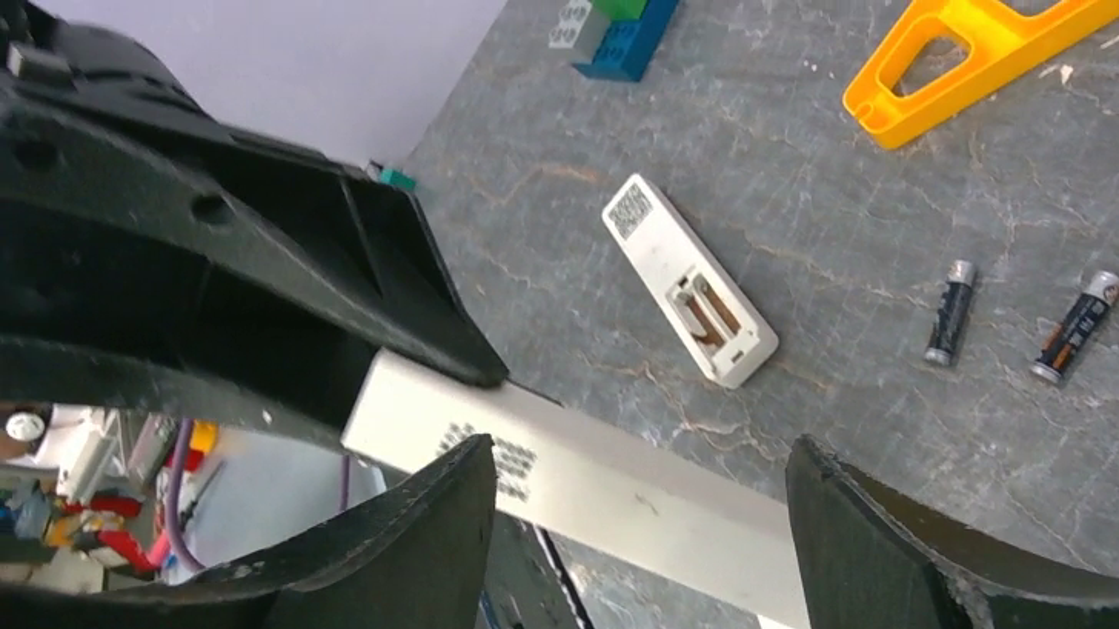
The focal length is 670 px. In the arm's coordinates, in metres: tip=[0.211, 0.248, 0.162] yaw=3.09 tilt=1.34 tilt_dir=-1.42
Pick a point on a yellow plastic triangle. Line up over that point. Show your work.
Yellow plastic triangle: at (1012, 39)
Spot straight below the gripper: (895, 527)
Error right in the picture ~ 0.081 m
Error up in the picture ~ 0.185 m
Picture right, in the arm's axes = (cos(yaw), sin(yaw)) = (cos(3.09), sin(3.09)) = (-0.999, 0.052)
Picture up, in the arm's axes = (-sin(yaw), cos(yaw)) = (-0.052, -0.999)
Move = error right * picture right + error up * picture up = 0.081 * (-0.999, 0.052) + 0.185 * (-0.052, -0.999) = (-0.091, -0.181) m
New position = tip + move = (0.211, 0.248) + (-0.091, -0.181) = (0.120, 0.067) m
Length of the move = sqrt((-0.091)**2 + (-0.181)**2) = 0.203 m
Lined up already (within 0.02 m)? 0.203 >= 0.02, so no
